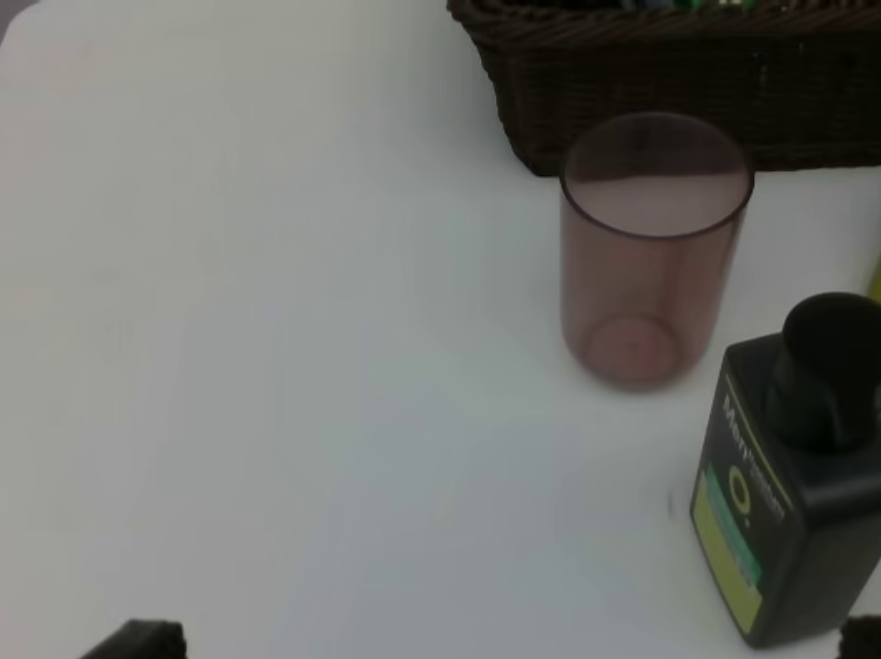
The real-world width of the pink cup located at 652,250 is close to 0.061 metres.
Along its longest axis, the pink cup located at 652,250 measures 0.104 metres.
Taking depth into account, the pink cup located at 652,250 and the dark basket located at 743,85 are 0.134 metres apart.
